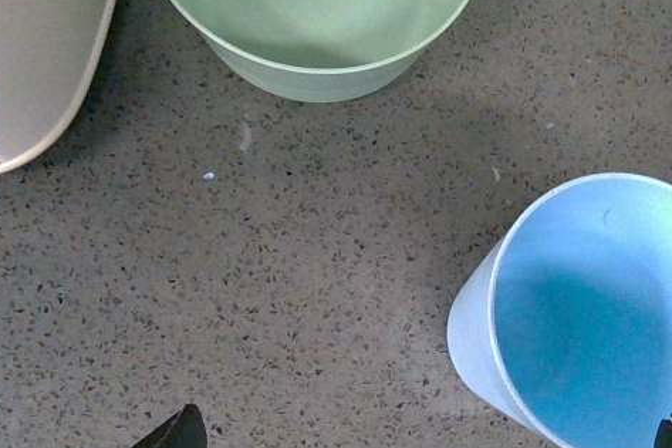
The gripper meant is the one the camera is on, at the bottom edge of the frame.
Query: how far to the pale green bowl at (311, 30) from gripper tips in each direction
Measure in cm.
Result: 3.5 centimeters to the left, 5.3 centimeters up and 17.9 centimeters forward
